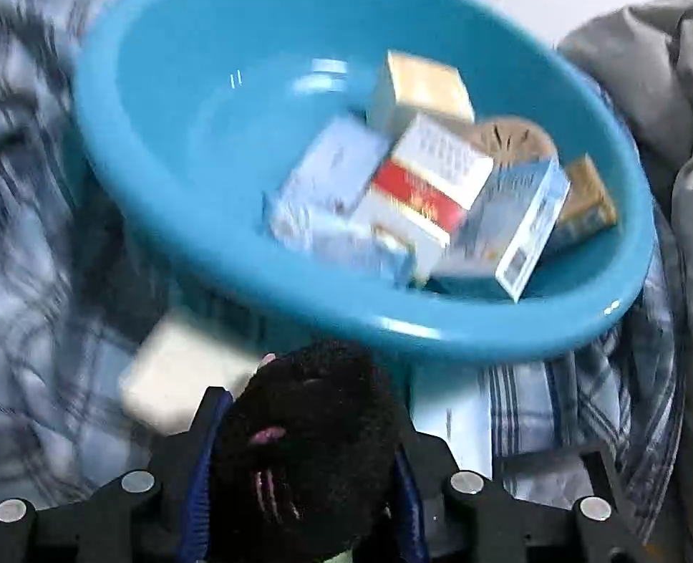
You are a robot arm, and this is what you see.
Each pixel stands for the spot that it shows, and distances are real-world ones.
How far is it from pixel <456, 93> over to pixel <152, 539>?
About 220 millimetres.
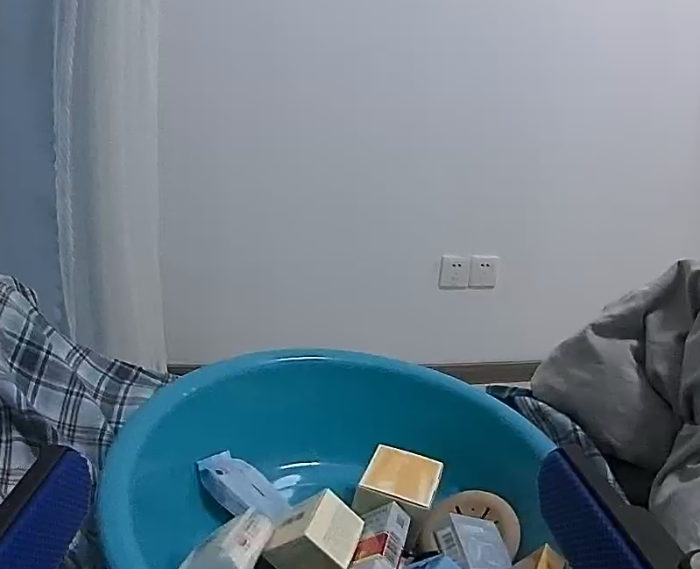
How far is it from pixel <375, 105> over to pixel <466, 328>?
About 671 millimetres.
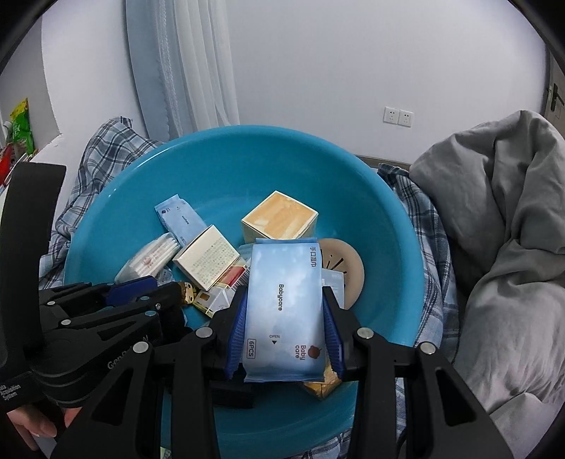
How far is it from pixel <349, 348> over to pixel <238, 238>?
About 211 millimetres.
